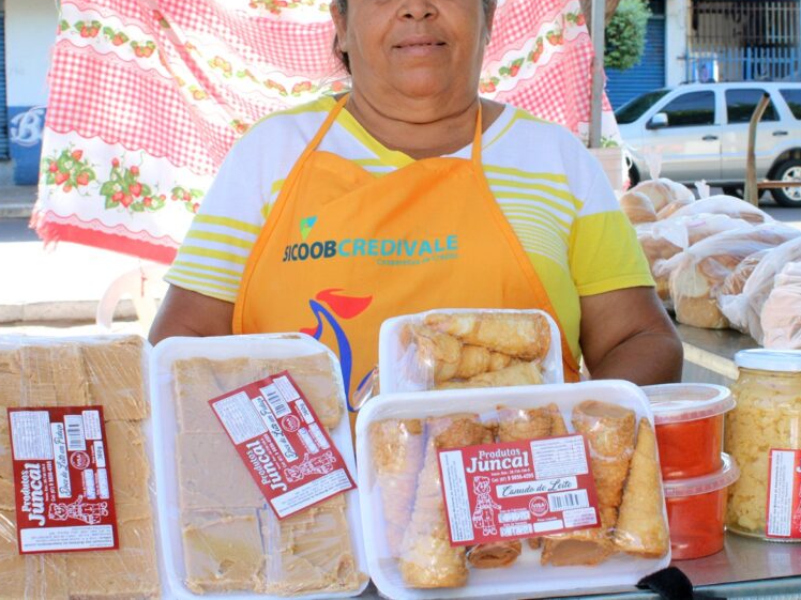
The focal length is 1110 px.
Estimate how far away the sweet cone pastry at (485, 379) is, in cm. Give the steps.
Opposite edges: (438, 384), (543, 376)
Actual size ≈ 15.0 cm
Size in pixels = √((543 − 438)² + (384 − 376)²) = 105 px
Distance = focal length × actual size ÷ size in pixels = 1110 × 15.0 ÷ 105 = 158.6 cm
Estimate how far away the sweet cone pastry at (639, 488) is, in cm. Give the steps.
Opposite edges: (644, 419), (644, 557)
Actual size ≈ 17.7 cm
Size in pixels = 557 − 419 = 138 px
Distance = focal length × actual size ÷ size in pixels = 1110 × 17.7 ÷ 138 = 142.4 cm
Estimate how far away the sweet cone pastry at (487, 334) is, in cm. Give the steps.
Opposite edges: (423, 323), (550, 327)
Actual size ≈ 18.3 cm
Size in pixels = √((550 − 423)² + (327 − 323)²) = 127 px
Distance = focal length × actual size ÷ size in pixels = 1110 × 18.3 ÷ 127 = 159.9 cm
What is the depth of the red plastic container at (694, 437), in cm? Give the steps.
Opposite edges: (687, 382), (687, 479)
Actual size ≈ 13.3 cm
Size in pixels = 479 − 382 = 97 px
Distance = focal length × actual size ÷ size in pixels = 1110 × 13.3 ÷ 97 = 152.2 cm
